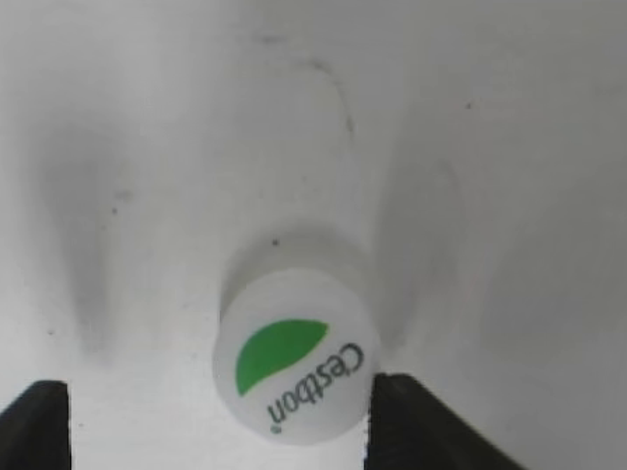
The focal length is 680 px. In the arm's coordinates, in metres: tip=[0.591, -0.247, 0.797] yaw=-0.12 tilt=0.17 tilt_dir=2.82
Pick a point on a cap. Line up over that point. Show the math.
Cap: at (297, 354)
Going straight down, the gripper lands at: (223, 416)
Offset right in the image ≈ 0.013 m
Offset up in the image ≈ 0.014 m
Image right, in the arm's axes = (cos(yaw), sin(yaw)) = (cos(-0.12), sin(-0.12)) = (0.993, -0.120)
Image up, in the arm's axes = (-sin(yaw), cos(yaw)) = (0.120, 0.993)
Move = offset right × image right + offset up × image up = 0.013 × (0.993, -0.120) + 0.014 × (0.120, 0.993) = (0.015, 0.012) m
Target = tip + move = (0.591, -0.247) + (0.015, 0.012) = (0.606, -0.235) m
Distance to move = √(0.015² + 0.012²) = 0.019 m
Lined up before moving (within 0.02 m)? 0.019 < 0.02, so yes
